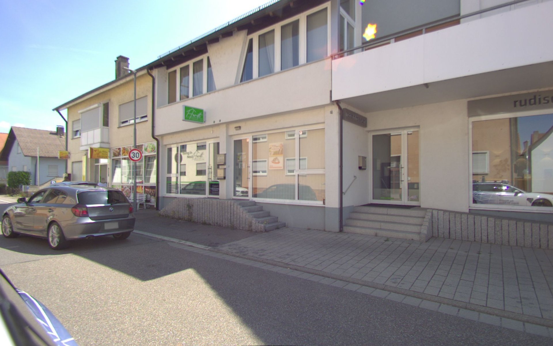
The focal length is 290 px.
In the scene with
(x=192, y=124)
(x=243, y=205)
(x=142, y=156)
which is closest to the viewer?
(x=243, y=205)

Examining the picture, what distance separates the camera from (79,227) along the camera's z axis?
6190 millimetres

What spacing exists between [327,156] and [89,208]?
5.95 meters

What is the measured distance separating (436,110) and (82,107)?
21.4 m

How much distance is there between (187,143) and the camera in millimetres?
12547

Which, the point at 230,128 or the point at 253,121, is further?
the point at 230,128

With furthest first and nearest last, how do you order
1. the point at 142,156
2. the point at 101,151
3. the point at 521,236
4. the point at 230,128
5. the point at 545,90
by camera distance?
the point at 101,151, the point at 142,156, the point at 230,128, the point at 545,90, the point at 521,236

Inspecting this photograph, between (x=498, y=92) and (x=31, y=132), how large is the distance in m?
45.6

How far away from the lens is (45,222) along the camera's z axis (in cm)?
648

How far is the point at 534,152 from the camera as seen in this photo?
1022 centimetres

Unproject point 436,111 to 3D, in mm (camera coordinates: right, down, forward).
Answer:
(4643, -1655, 8107)

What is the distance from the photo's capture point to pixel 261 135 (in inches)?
389

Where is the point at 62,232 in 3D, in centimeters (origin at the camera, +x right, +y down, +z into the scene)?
(-453, 127, 622)

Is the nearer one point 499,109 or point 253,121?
point 499,109

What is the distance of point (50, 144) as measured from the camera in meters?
35.4

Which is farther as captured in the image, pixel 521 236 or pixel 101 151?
pixel 101 151

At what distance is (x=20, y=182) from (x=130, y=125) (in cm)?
2452

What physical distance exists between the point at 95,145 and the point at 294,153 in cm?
1365

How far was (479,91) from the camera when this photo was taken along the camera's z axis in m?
7.09

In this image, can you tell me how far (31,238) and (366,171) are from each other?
9374 mm

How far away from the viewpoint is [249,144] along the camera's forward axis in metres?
10.2

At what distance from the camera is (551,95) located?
21.7ft

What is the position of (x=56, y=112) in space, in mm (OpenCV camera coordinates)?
(-16017, -4246, 21296)
